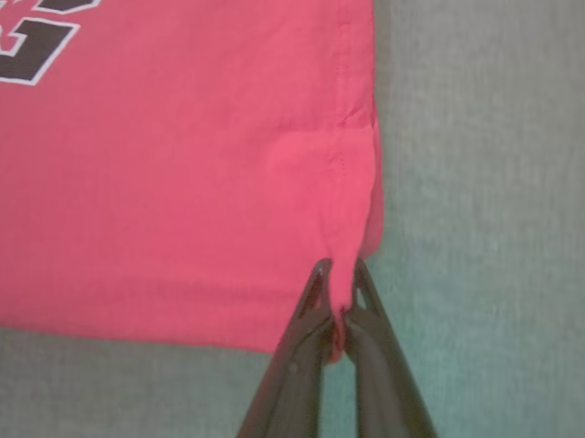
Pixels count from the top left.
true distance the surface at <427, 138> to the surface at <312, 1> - 4.0 inches.
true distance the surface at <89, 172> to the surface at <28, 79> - 2.6 inches.
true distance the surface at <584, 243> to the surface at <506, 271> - 1.9 inches.
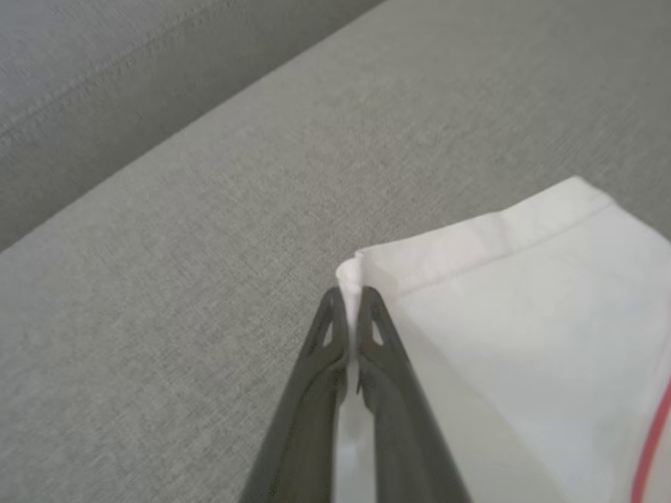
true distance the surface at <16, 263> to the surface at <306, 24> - 11.5 inches.
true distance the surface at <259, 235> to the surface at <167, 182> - 2.4 inches.
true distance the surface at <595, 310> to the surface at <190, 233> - 5.9 inches.
